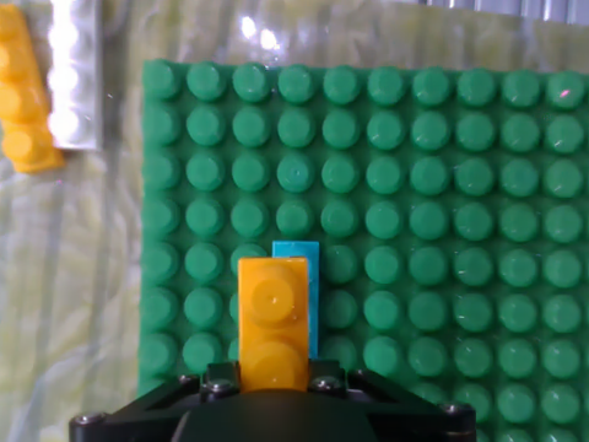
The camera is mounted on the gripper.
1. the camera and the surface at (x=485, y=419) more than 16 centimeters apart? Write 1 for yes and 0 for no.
1
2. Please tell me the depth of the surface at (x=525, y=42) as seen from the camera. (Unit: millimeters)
458
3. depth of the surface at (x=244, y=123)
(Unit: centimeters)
38.4
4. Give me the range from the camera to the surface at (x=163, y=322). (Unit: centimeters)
38.2
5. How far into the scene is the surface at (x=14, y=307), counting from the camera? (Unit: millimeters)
437
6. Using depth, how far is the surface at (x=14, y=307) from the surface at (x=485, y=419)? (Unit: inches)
14.3
